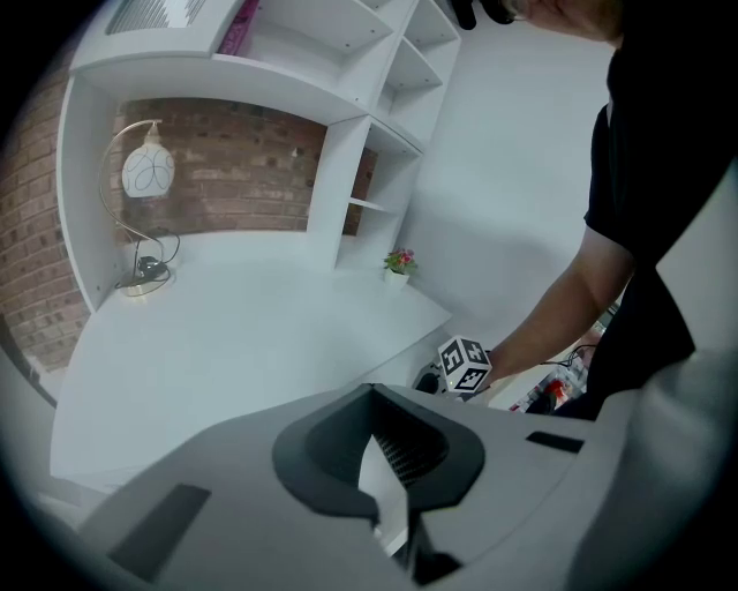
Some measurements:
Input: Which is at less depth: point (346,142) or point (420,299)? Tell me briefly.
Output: Closer: point (346,142)
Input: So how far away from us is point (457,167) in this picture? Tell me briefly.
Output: Roughly 63.0cm from the viewpoint.
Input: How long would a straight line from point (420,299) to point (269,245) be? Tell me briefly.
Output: About 61.7cm, straight-line.
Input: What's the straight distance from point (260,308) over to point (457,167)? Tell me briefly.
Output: About 92.1cm, straight-line.
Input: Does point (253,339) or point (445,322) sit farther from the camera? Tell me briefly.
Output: I think point (445,322).
